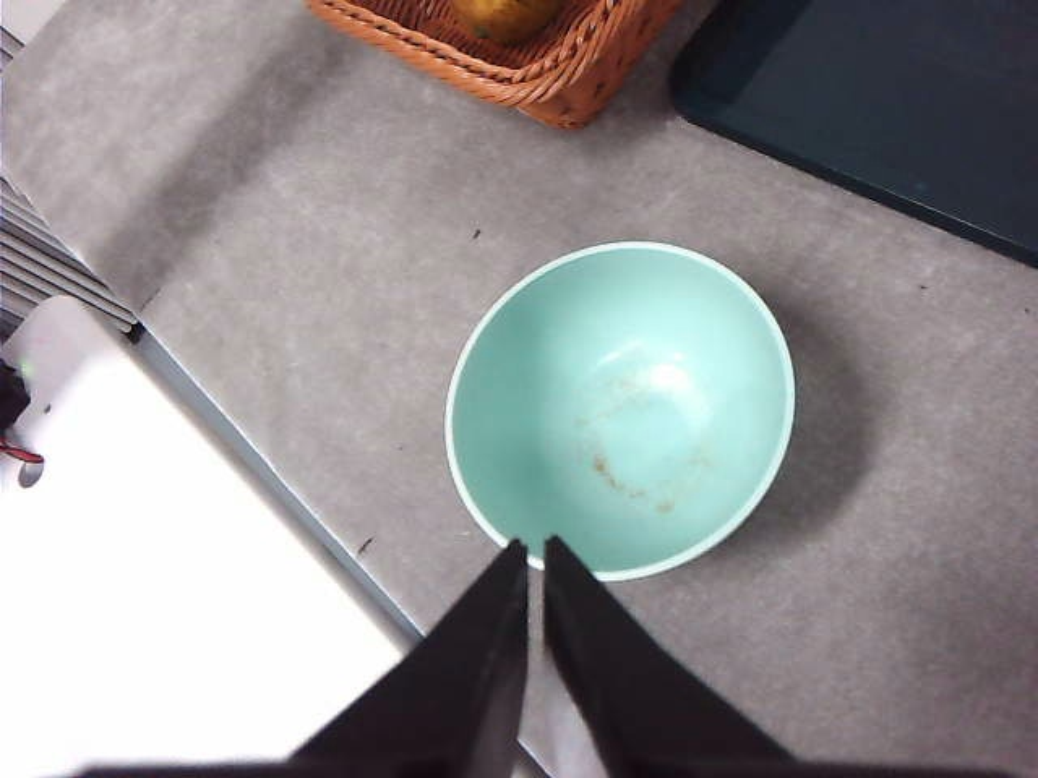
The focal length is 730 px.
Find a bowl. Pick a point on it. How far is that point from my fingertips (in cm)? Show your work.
Where the fingertips would meet: at (537, 562), depth ~ 12.3 cm
Bowl: at (620, 406), depth ~ 30.2 cm
Ahead = object depth - fingertip depth = 30.2 - 12.3 = 17.9 cm
Right of the fingertips ~ 3.6 cm
Down from the fingertips ~ -2.2 cm
Total distance = sqrt(ahead**2 + right**2 + down**2) = sqrt(17.9**2 + 3.6**2 + (-2.2)**2) = 18.4 cm
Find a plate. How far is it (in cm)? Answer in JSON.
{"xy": [883, 89], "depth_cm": 30.5}
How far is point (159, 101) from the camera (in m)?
0.50
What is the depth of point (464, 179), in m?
0.38
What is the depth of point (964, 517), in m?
0.24
